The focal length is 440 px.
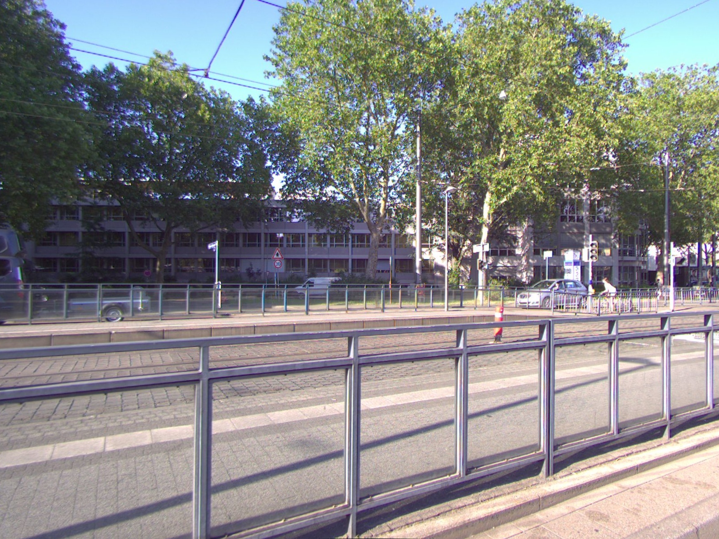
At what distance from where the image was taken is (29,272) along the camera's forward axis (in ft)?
42.0

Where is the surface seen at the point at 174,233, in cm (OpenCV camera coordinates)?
(-2328, -435, 5673)

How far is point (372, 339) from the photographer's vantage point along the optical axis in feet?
33.3

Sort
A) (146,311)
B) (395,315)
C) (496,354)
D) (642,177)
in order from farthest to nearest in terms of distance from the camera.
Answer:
1. (642,177)
2. (146,311)
3. (395,315)
4. (496,354)

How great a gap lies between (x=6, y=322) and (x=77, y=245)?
48114mm

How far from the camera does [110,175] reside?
3793 centimetres

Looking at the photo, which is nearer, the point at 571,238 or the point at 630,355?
the point at 630,355

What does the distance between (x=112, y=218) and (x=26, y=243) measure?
4808 centimetres

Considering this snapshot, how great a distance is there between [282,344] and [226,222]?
1576 inches

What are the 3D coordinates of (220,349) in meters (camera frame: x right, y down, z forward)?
(-2.74, 1.53, 8.88)

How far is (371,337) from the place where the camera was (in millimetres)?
10724

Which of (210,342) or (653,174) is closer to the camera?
(210,342)

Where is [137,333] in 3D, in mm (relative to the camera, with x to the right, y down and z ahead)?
(-4732, 1322, 9623)

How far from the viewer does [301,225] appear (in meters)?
56.3

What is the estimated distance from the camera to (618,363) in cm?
608

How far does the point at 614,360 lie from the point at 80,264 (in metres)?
62.1

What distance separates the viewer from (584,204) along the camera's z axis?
54.5 m

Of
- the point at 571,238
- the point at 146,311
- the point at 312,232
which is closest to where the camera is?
the point at 146,311

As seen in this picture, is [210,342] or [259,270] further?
[259,270]

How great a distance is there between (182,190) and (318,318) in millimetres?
35023

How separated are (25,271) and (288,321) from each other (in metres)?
7.65

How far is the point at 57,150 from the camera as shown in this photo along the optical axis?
2096 cm

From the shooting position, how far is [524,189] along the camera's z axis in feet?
105
